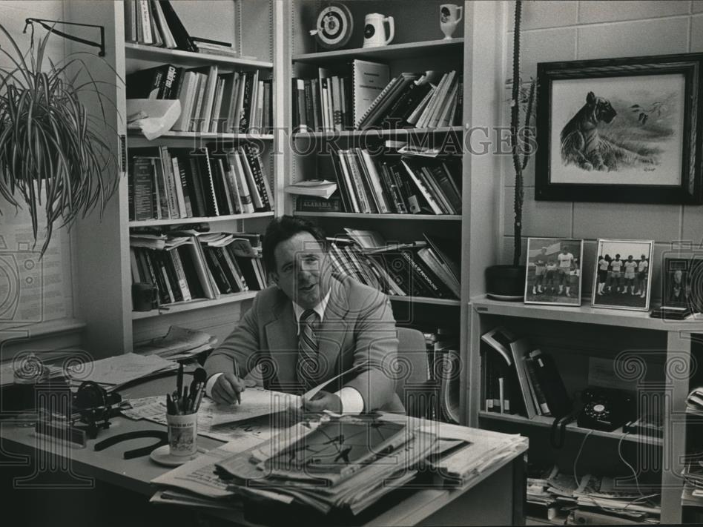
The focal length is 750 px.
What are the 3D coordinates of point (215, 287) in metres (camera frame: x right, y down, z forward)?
(-0.60, 0.11, 3.33)

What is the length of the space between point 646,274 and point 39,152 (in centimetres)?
219

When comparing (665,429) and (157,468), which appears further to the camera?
(665,429)

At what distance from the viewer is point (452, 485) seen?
154 cm

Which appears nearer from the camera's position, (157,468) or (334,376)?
(157,468)

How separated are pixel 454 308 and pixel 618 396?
2.76 ft

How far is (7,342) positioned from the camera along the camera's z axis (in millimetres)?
2778

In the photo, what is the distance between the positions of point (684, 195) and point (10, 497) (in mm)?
2569

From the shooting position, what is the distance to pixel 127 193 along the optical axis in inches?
115

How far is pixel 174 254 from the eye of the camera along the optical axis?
10.4ft

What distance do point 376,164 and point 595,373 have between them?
1.32 m

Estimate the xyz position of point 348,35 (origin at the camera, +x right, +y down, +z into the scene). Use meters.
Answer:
(-0.02, -1.08, 3.54)

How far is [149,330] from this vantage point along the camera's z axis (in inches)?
124

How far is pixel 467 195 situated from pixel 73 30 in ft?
5.52

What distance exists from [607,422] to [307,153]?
1.89 meters

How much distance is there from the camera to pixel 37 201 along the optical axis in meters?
2.83

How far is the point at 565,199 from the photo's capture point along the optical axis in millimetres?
3161

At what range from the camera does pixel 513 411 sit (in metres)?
3.09

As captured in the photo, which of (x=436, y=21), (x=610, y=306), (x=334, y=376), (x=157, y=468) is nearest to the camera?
(x=157, y=468)

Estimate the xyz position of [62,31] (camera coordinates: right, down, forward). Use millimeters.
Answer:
(-1107, -890, 2883)

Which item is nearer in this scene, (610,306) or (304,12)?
(610,306)

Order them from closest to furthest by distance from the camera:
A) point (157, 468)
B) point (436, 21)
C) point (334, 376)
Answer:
point (157, 468), point (334, 376), point (436, 21)

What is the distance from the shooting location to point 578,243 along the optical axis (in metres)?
3.04
